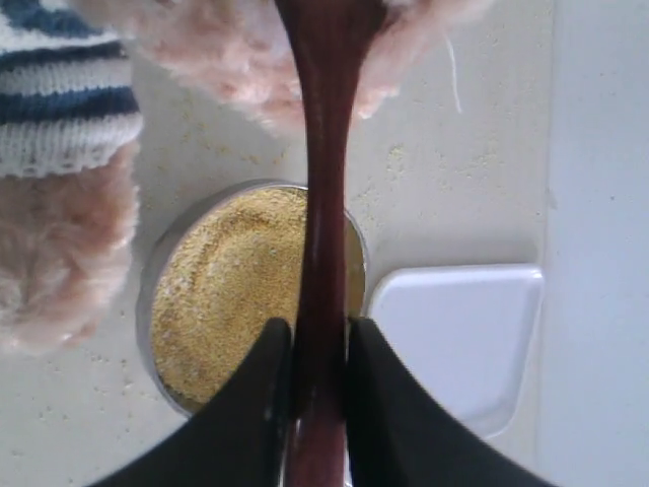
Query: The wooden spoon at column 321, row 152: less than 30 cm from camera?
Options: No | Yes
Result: Yes
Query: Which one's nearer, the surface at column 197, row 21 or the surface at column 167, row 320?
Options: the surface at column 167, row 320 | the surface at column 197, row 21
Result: the surface at column 197, row 21
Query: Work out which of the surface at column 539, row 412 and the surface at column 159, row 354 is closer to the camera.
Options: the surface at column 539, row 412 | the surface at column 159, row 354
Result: the surface at column 159, row 354
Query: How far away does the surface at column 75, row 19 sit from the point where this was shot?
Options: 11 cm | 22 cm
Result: 11 cm
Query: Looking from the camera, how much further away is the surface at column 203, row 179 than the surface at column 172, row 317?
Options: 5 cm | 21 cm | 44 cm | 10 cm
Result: 5 cm
